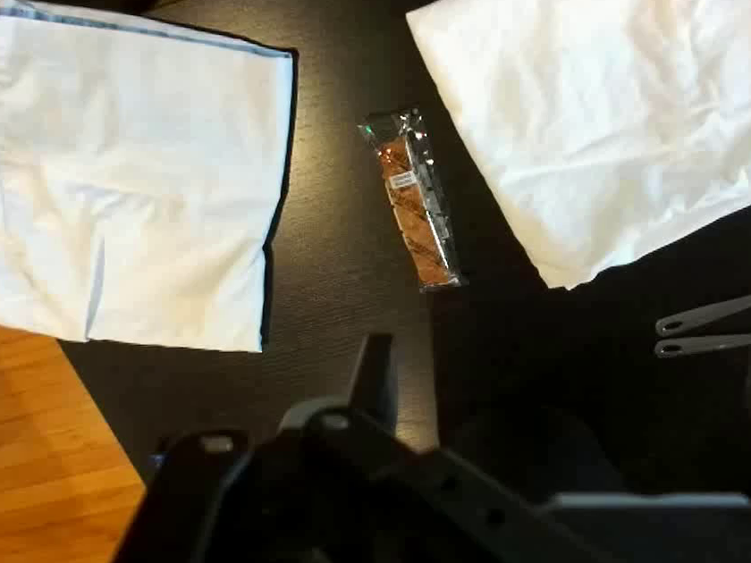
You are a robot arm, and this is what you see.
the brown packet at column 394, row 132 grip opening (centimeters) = 4.3
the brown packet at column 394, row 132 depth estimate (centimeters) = 53.4
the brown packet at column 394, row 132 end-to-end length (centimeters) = 15.2
